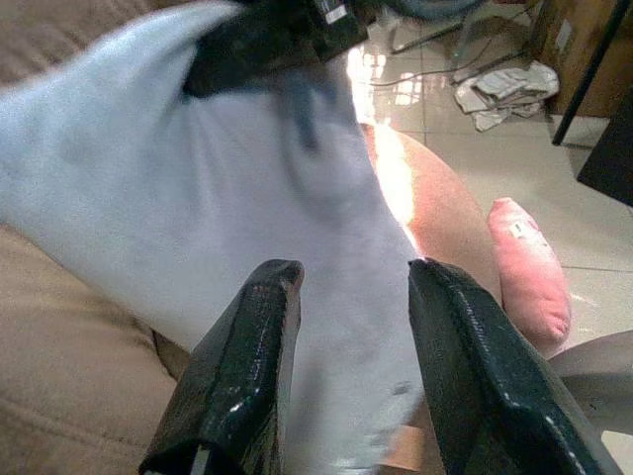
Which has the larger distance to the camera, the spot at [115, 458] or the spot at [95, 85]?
spot at [115, 458]
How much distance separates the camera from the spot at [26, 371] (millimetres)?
267
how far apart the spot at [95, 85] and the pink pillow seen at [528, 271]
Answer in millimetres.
621
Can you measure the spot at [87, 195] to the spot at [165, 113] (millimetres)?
51
